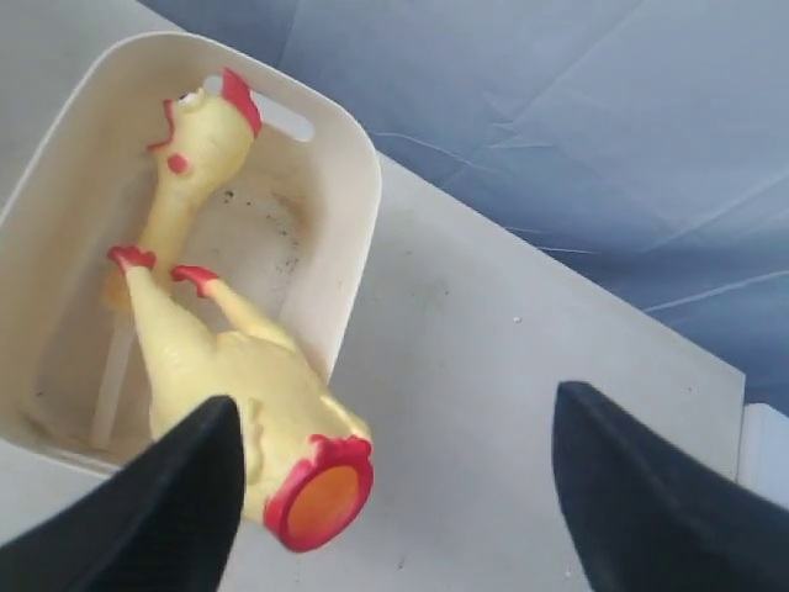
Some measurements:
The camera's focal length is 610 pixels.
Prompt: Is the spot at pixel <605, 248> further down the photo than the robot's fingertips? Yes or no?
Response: No.

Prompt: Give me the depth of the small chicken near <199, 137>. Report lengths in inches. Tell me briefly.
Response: Maybe 14.7 inches.

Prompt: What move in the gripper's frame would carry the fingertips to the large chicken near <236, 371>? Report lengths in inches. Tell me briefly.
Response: It's 2.8 inches left, 2.6 inches down and 5.6 inches forward.

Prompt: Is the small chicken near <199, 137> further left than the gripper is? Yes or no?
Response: Yes.

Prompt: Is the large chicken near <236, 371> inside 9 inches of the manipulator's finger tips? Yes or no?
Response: Yes.

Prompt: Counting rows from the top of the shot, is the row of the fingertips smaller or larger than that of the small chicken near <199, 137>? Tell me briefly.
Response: The row number is larger for the fingertips.

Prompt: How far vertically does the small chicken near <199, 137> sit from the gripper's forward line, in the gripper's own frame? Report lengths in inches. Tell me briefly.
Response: The small chicken near <199, 137> is 0.8 inches up.

